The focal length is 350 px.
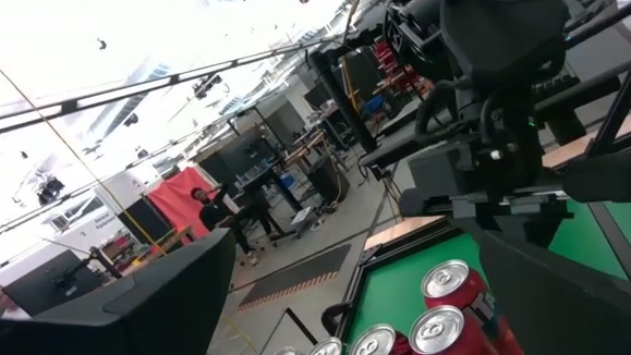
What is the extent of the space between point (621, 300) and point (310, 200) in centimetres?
506.5

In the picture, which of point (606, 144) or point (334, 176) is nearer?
point (606, 144)

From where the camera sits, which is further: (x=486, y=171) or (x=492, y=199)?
(x=492, y=199)

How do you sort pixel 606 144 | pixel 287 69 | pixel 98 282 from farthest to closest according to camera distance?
pixel 287 69 → pixel 98 282 → pixel 606 144

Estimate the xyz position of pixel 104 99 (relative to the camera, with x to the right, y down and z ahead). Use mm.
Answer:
(-1888, -696, 3205)

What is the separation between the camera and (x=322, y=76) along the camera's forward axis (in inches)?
48.29

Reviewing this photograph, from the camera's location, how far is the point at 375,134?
1345 mm

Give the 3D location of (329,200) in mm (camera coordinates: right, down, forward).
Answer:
(193, 316, 4750)

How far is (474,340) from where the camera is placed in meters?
0.287

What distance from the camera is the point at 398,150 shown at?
45.95 inches

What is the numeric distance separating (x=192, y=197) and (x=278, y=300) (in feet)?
6.780

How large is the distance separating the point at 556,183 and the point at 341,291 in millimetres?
2613

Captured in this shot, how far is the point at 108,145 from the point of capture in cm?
478.3

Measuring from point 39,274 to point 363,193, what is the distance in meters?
3.240

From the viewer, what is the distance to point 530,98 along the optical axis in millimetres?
254

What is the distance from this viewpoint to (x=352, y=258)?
3.061m

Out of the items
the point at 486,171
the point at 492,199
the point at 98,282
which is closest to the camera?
the point at 486,171

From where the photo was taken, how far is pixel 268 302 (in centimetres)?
337.6

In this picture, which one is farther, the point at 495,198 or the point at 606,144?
the point at 606,144

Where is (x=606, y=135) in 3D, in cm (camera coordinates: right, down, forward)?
(50.2, -7.3, 58.8)

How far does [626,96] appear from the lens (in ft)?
1.812

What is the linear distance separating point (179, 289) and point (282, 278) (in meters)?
3.766

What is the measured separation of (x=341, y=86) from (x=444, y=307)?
100.4 centimetres
